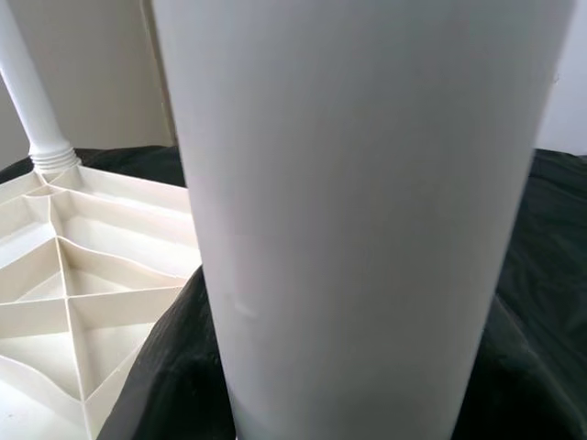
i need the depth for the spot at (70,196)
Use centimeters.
Roughly 39.7 centimeters.
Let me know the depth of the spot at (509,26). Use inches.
Close to 1.6 inches.
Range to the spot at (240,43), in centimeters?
Roughly 4.3 centimeters from the viewpoint.
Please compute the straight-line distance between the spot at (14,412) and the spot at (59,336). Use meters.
It's about 0.048 meters.
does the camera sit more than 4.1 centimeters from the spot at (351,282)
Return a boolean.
true
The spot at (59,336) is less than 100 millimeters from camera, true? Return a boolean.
false
